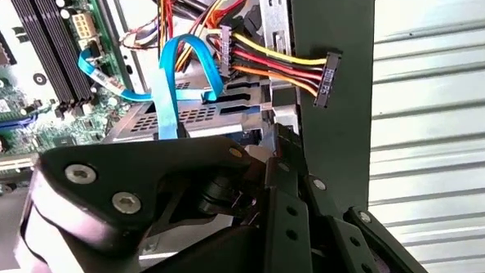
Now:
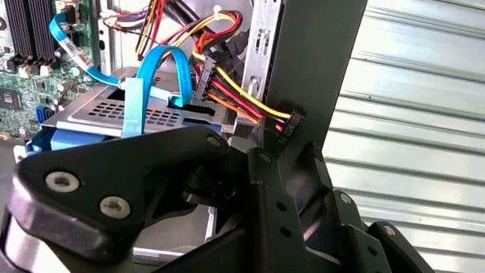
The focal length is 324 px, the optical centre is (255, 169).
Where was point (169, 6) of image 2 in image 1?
[177, 6]
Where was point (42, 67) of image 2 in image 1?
[84, 106]
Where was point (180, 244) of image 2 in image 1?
hidden
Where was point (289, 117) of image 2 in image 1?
[325, 61]
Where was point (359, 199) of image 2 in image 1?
[431, 148]
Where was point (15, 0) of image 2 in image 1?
[45, 52]
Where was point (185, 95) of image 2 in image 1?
[216, 86]
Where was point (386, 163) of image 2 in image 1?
[451, 100]
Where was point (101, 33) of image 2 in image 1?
[125, 58]
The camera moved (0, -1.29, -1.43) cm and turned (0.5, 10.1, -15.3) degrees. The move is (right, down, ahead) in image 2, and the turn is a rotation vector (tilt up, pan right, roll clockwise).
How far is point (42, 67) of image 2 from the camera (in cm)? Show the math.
In image 1: (84, 106)
Lens distortion: small
Corrected for the turn = (84, 106) rotated by (-0.5, -10.1, 15.3) degrees = (30, 46)
Disparity in y = 46 − 67 = -21 px
Pixels from centre = 46 − 169 = -123 px
Depth = (focal length × move down − pixels from centre × move ahead) / disparity = (324 × (-1.29) − (-123) × (-1.43)) / (-21) = (-417.96 − 175.89) / (-21) = -593.85 / (-21) = 28.3 cm
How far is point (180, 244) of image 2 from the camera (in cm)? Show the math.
In image 1: hidden, so can't triangulate
Depth ≈ 23.9 cm
